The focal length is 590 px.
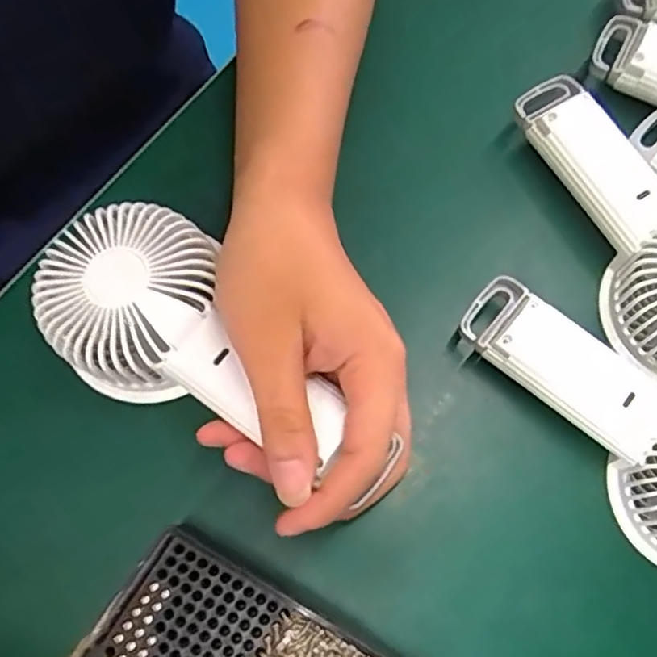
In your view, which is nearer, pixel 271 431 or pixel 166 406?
pixel 271 431

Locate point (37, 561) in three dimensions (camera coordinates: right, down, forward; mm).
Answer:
(-130, 107, 281)

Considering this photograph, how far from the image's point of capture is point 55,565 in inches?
11.02

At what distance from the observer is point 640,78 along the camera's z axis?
31.9 centimetres

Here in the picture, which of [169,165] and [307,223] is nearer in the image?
[307,223]

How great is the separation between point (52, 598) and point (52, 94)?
26.1 cm

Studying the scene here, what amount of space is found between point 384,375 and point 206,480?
11.3 cm

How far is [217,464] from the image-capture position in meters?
0.29

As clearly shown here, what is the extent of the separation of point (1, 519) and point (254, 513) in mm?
111

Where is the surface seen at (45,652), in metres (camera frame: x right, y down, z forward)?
(-0.121, 0.141, 0.263)

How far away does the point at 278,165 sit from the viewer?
0.855ft

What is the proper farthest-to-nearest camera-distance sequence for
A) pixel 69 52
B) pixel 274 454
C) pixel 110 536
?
pixel 69 52, pixel 110 536, pixel 274 454

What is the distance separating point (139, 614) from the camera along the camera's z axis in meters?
0.26

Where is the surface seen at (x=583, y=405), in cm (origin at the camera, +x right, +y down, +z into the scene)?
(11.7, 3.6, 25.6)

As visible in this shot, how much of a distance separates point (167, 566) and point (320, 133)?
203 mm

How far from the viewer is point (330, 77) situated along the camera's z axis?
287mm

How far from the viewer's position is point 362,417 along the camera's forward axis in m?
0.23

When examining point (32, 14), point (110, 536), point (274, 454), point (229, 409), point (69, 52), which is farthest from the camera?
point (69, 52)

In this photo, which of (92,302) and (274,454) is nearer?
(274,454)

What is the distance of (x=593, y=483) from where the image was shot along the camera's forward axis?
27.3 cm

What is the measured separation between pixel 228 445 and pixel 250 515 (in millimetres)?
48

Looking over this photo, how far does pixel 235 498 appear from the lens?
290mm

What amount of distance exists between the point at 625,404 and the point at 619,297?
0.06 metres
